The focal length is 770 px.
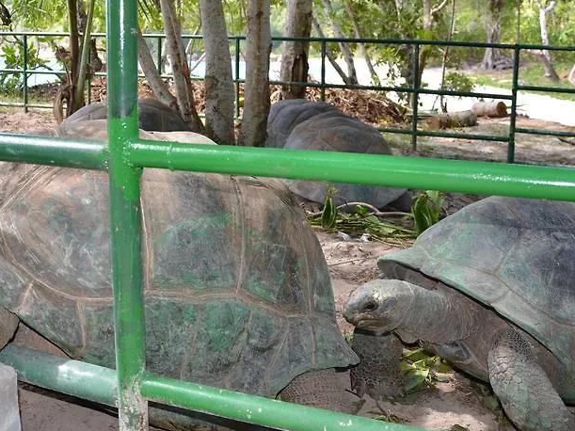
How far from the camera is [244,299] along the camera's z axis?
2413 millimetres

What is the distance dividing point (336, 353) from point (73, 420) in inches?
34.9

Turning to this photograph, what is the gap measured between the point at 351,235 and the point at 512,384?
2.69m

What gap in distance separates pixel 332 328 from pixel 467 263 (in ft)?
2.35

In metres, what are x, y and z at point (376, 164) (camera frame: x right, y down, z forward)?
(0.16, -0.09, 1.35)

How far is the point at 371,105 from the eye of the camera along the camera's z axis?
1257cm

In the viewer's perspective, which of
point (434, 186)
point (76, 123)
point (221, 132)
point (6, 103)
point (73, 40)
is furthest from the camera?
point (6, 103)

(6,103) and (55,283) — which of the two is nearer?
(55,283)

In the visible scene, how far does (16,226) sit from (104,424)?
699 millimetres

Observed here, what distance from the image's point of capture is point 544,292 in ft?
9.54

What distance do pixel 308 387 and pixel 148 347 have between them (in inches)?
26.9

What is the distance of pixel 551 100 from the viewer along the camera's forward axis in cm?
2681

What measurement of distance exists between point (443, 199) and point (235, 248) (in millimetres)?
4631

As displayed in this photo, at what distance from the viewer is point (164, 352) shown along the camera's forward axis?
7.53 ft

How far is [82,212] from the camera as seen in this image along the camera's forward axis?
2301 millimetres

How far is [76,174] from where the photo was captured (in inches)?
95.8

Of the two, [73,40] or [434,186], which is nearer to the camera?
[434,186]

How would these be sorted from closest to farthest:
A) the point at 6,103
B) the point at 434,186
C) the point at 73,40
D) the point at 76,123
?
1. the point at 434,186
2. the point at 76,123
3. the point at 73,40
4. the point at 6,103

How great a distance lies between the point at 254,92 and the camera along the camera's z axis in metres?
6.88

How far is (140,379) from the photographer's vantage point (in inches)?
66.7

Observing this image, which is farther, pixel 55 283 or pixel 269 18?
pixel 269 18

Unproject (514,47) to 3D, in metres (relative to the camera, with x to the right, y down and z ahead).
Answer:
(2.28, -1.69, 7.85)

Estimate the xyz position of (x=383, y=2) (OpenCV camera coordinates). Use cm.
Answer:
(200, -445, 1609)
